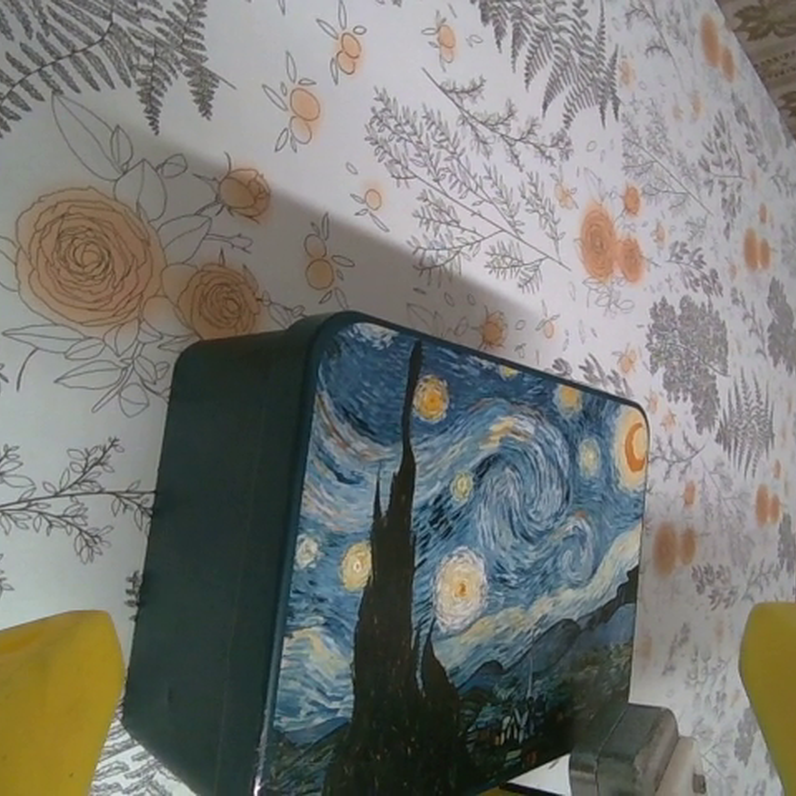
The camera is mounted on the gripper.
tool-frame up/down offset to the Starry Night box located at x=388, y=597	Down: 4.4 centimetres.
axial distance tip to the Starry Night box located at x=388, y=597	5.4 centimetres.
